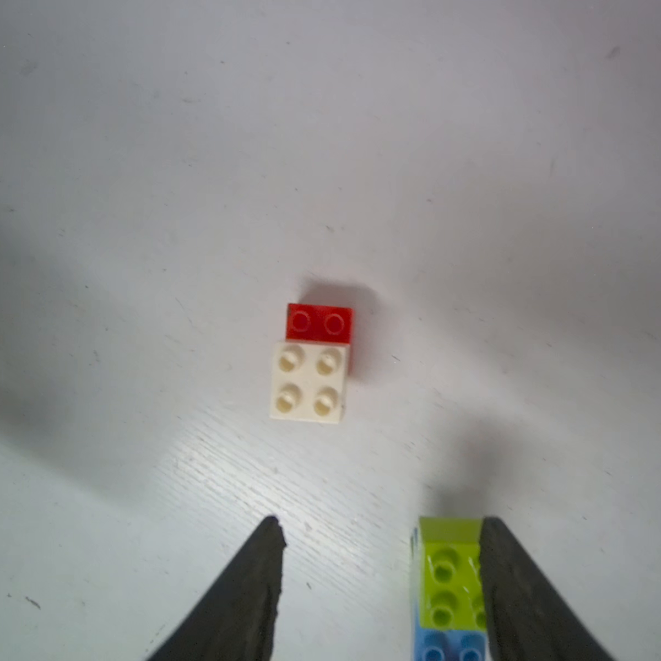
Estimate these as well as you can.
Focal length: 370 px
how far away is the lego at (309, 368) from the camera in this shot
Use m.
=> Around 0.156 m.
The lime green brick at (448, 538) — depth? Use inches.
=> Around 5.6 in.
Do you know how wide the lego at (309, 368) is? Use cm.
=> Around 3.0 cm.
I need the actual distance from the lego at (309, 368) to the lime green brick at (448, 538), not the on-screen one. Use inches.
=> Around 3.3 in.
